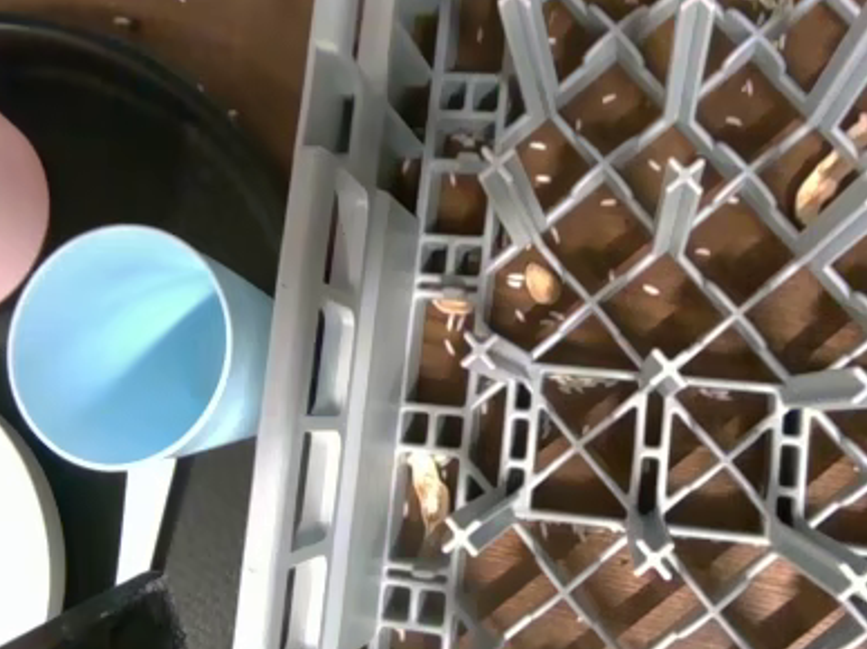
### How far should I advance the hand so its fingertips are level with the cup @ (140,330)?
18 centimetres along the approach axis.

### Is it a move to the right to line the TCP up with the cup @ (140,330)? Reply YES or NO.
NO

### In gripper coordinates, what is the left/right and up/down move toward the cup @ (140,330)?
The gripper should go 15 centimetres left and 4 centimetres down.

